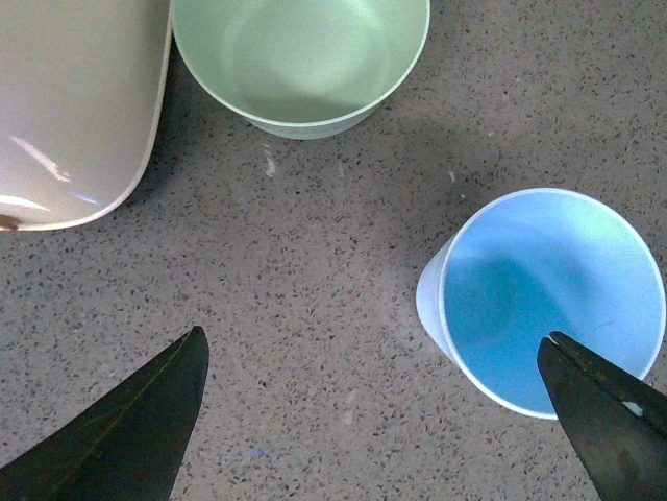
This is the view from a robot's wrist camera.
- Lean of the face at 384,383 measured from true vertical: 90 degrees
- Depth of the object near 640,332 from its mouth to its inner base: 8.1 cm
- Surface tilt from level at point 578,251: 83 degrees
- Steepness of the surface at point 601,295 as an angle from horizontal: 80 degrees
